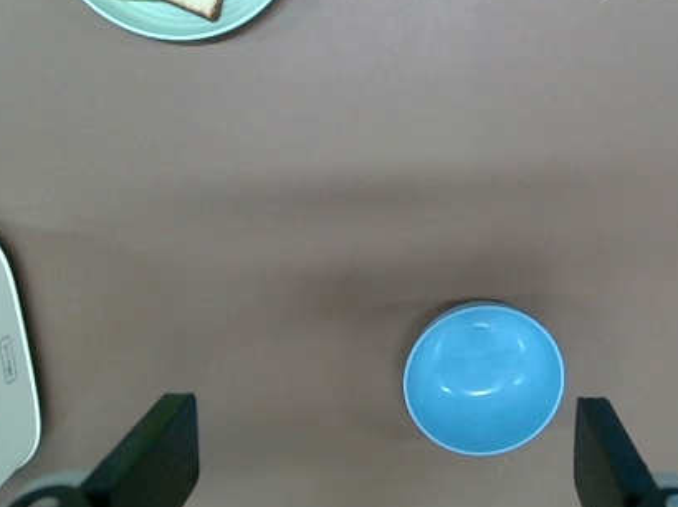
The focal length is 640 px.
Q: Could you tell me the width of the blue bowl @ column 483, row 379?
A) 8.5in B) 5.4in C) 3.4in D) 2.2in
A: B) 5.4in
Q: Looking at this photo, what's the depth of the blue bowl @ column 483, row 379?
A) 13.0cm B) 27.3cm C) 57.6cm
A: C) 57.6cm
